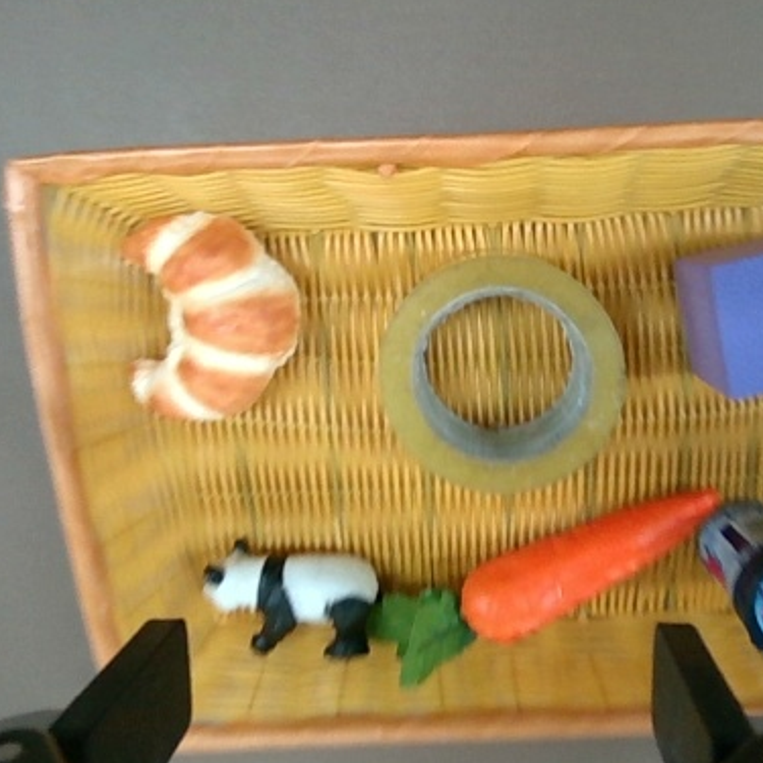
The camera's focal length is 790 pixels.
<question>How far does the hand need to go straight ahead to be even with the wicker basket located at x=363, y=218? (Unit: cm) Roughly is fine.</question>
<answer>23 cm.</answer>
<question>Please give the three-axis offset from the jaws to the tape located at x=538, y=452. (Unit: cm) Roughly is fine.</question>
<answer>Right: 4 cm, up: 1 cm, forward: 21 cm.</answer>
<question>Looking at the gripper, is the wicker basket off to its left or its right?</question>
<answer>Left.</answer>
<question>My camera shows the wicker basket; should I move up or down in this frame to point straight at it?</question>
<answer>Up.</answer>
